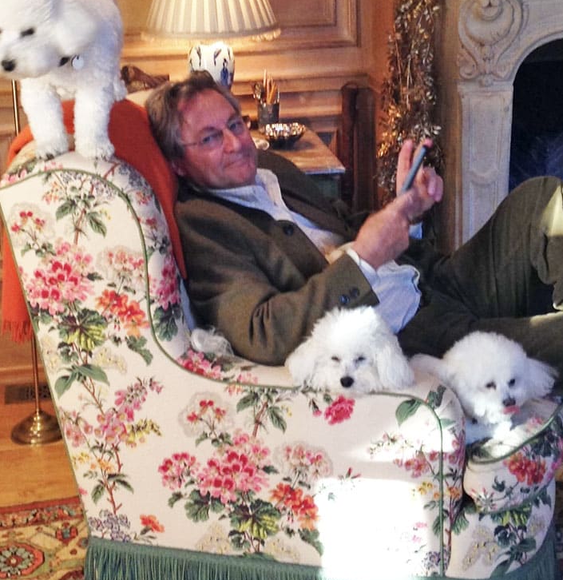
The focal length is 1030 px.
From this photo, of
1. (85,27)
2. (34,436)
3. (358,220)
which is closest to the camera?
(85,27)

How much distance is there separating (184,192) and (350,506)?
27.3 inches

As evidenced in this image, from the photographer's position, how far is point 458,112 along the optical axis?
287 cm

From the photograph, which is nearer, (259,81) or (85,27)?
(85,27)

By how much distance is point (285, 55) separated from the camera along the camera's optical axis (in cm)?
308

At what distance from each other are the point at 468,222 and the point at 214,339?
4.42 ft

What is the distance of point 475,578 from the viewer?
68.7 inches

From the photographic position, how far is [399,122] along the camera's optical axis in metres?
2.87

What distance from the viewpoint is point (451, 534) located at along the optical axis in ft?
5.64

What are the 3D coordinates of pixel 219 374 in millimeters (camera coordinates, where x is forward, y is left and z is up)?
(1724, 105, -141)

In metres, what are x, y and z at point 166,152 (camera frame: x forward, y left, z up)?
(1.99, 0.22, 0.27)

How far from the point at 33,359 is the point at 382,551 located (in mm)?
1360

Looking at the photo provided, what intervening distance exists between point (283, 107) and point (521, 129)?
0.74 m

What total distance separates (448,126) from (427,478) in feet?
4.91

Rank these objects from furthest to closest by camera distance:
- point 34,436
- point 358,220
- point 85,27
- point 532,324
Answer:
1. point 34,436
2. point 358,220
3. point 532,324
4. point 85,27

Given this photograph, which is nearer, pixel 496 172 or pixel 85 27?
pixel 85 27

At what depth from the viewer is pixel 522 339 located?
1.94m

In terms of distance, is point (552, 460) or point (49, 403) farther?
point (49, 403)

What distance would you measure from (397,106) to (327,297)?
125 centimetres

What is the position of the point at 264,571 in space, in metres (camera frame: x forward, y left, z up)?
(1.82, 0.03, -0.50)

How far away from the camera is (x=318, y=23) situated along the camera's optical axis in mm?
3068

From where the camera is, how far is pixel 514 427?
1.74 meters

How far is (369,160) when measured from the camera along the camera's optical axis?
3241mm
